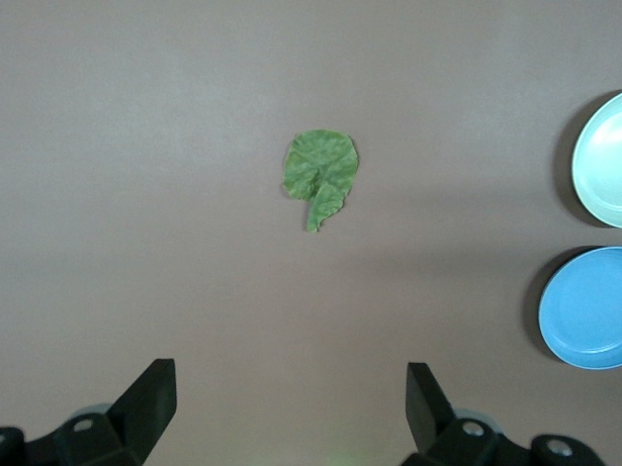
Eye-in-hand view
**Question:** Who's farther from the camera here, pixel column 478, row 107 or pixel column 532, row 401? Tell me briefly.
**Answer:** The farther one is pixel column 532, row 401.

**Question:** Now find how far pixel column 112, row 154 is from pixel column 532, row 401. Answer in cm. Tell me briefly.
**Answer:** Somewhere around 77 centimeters.

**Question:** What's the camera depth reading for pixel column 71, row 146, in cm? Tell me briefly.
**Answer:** Maybe 58 centimeters.

